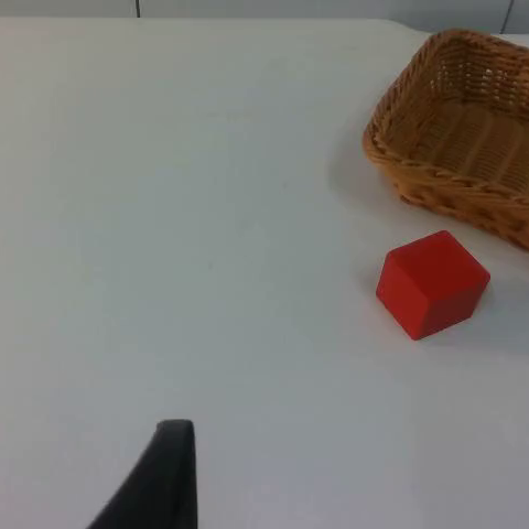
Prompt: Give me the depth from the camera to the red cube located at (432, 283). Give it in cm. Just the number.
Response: 44.5

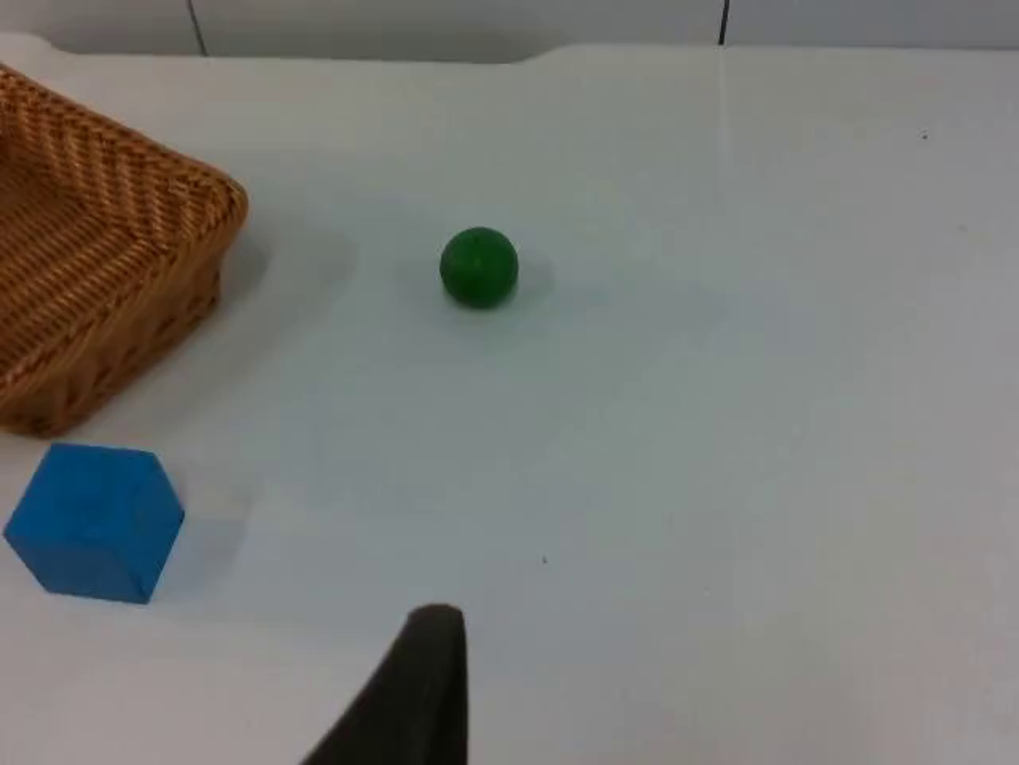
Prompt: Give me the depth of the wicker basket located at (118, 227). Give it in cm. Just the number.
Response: 59.0

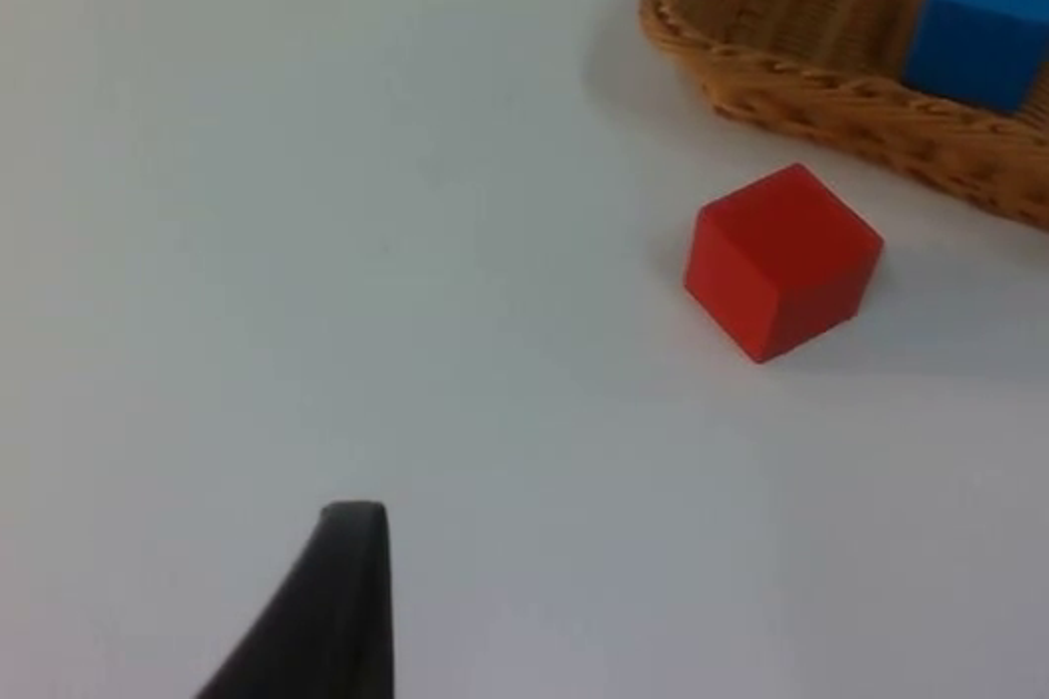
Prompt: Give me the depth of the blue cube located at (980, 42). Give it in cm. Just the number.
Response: 51.8

